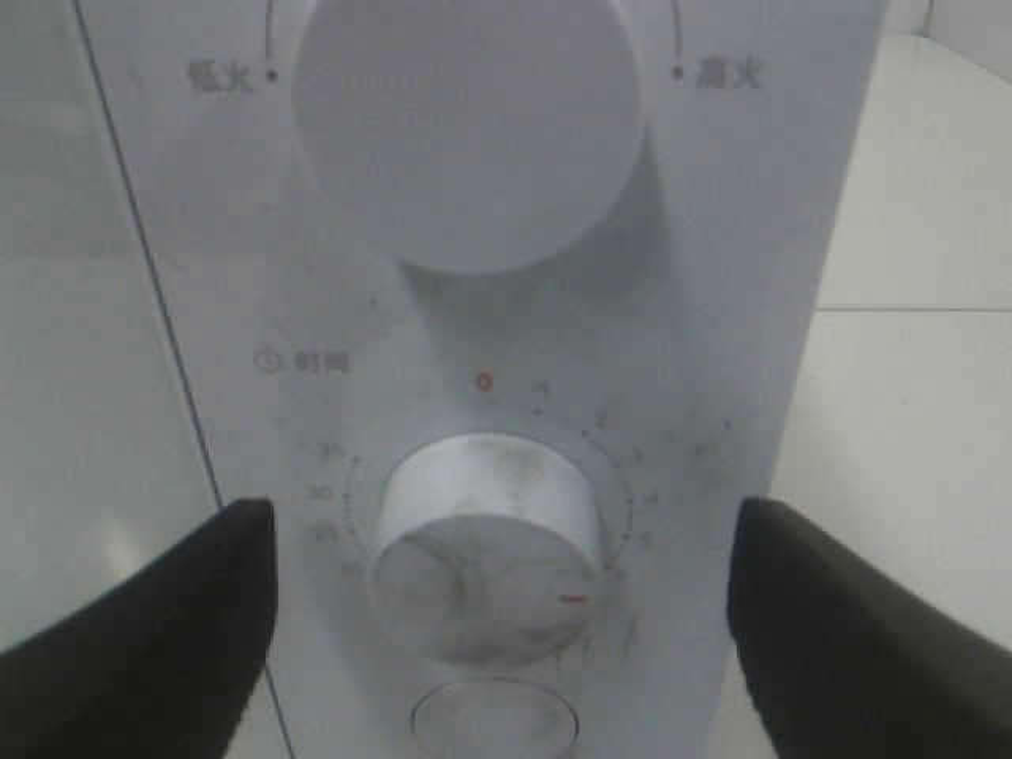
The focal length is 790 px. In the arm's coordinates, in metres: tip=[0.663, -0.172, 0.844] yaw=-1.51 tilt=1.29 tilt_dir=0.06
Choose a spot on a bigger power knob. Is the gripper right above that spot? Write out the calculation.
Bigger power knob: at (468, 125)
Where the gripper would land: (507, 553)
Offset right in the image ≈ -0.005 m
Offset up in the image ≈ 0.001 m
Image right, in the arm's axes = (cos(yaw), sin(yaw)) = (cos(-1.51), sin(-1.51)) = (0.061, -0.998)
Image up, in the arm's axes = (-sin(yaw), cos(yaw)) = (0.998, 0.061)
Move = offset right × image right + offset up × image up = -0.005 × (0.061, -0.998) + 0.001 × (0.998, 0.061) = (0.001, 0.005) m
Target = tip + move = (0.663, -0.172) + (0.001, 0.005) = (0.664, -0.167) m
Length of the move = √(0.001² + 0.005²) = 0.005 m
Lined up (within 0.02 m)? 0.005 < 0.02, so yes
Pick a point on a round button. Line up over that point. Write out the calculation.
Round button: at (495, 721)
Where the gripper would land: (507, 553)
Offset right in the image ≈ -0.001 m
Offset up in the image ≈ 0.009 m (measured in the arm's xy plane; from this camera angle, the point appears below the landing spot)
Image right, in the arm's axes = (cos(yaw), sin(yaw)) = (cos(-1.51), sin(-1.51)) = (0.061, -0.998)
Image up, in the arm's axes = (-sin(yaw), cos(yaw)) = (0.998, 0.061)
Move = offset right × image right + offset up × image up = -0.001 × (0.061, -0.998) + 0.009 × (0.998, 0.061) = (0.009, 0.002) m
Target = tip + move = (0.663, -0.172) + (0.009, 0.002) = (0.672, -0.170) m
Length of the move = √(0.009² + 0.002²) = 0.009 m
Already lined up (within 0.02 m)? 0.009 < 0.02, so yes
